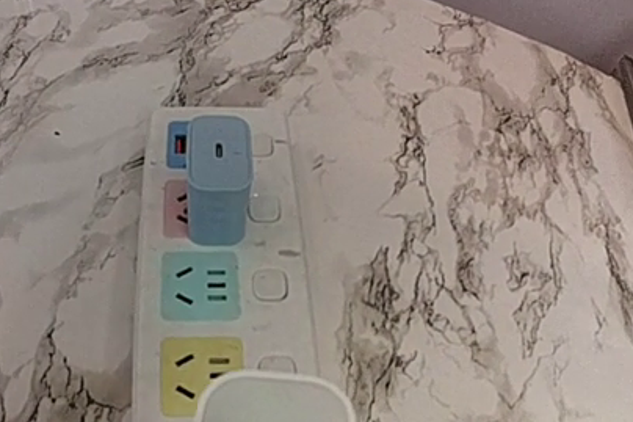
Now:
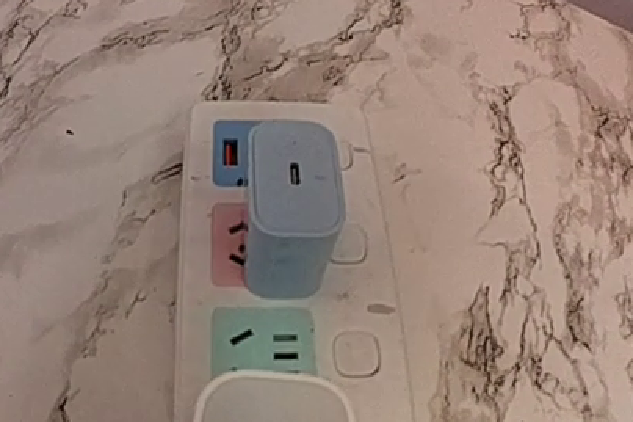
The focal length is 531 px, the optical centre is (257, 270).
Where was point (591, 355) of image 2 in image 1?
[479, 302]
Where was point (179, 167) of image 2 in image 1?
[142, 157]
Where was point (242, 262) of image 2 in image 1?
[185, 221]
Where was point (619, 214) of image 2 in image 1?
[513, 193]
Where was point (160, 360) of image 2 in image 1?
[126, 299]
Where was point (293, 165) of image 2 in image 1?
[218, 145]
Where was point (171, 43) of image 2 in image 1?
[139, 63]
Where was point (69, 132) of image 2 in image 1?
[57, 133]
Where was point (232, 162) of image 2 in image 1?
[182, 151]
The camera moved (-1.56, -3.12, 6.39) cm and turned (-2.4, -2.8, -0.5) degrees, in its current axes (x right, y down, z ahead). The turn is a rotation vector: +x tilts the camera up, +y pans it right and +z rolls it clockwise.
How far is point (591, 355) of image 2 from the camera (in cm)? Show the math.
Match in image 1: (479, 302)
Lens distortion: too large to triangulate
Estimated depth ≈ 20.7 cm
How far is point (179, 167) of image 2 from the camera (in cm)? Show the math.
Match in image 1: (142, 157)
Lens distortion: small
Without the rotation = (142, 157) rotated by (2.4, 2.8, 0.5) degrees = (169, 134)
Parallax in y = 134 − 167 = -33 px
Pixels from centre = 134 − 270 = -136 px
Depth = (focal length × move down − pixels from centre × move ahead) ÷ parallax = (531 × (-3.12) − (-136) × 6.39) ÷ (-33) = (-1656.72 − (-869.04)) ÷ (-33) = -787.68 ÷ (-33) = 23.9 cm
